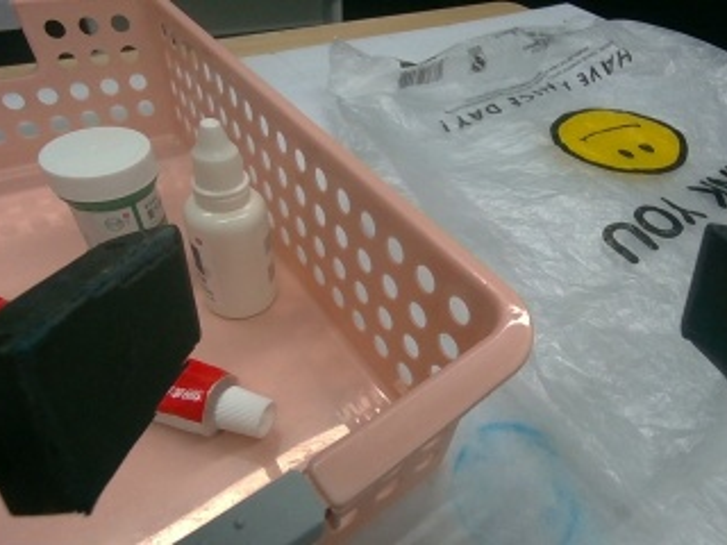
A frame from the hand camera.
Which object lies further away from the lens, the red-and-white tube @ (201, 400) or the white-capped jar @ (105, 175)?
Answer: the white-capped jar
For a two-finger grasp, how wide is the small white dropper bottle @ (228, 239)?
Answer: 1.2 in
how far away is the small white dropper bottle @ (228, 239) from the camera in this shot
Answer: 7.2 in
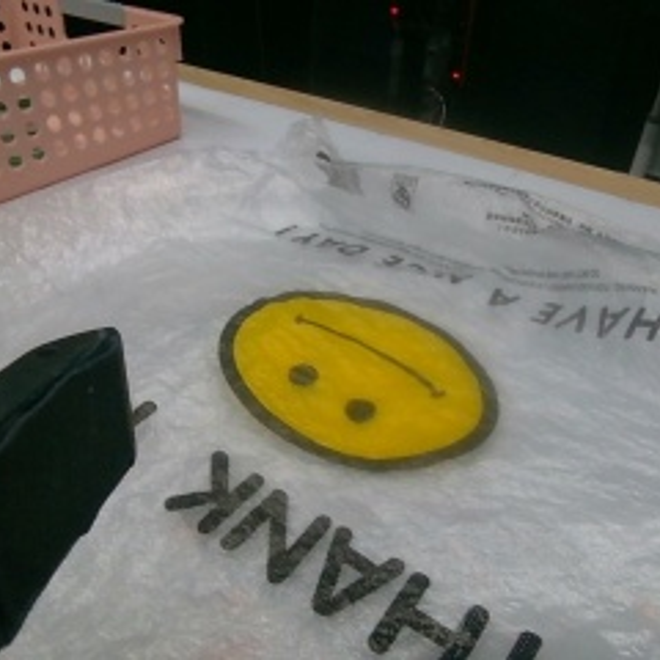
For a two-finger grasp, how wide is the yellow smiley @ (356, 378)?
Answer: 4.5 in
how far away is the yellow smiley @ (356, 378) from the camera in this shot
Answer: 9.5 in
